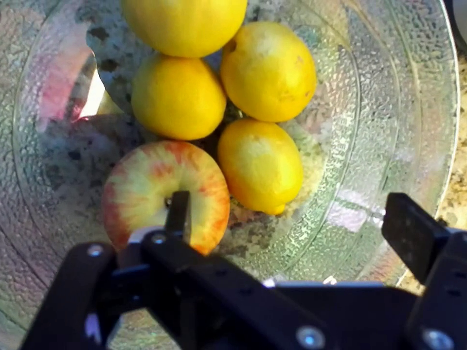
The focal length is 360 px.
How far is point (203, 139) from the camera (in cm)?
27.1
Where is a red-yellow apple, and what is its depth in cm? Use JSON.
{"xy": [167, 166], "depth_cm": 21.0}
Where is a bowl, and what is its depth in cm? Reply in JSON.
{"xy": [22, 136], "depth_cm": 22.1}
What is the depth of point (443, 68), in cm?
20.7
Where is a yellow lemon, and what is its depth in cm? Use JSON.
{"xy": [187, 27], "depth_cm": 18.0}
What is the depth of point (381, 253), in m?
0.24
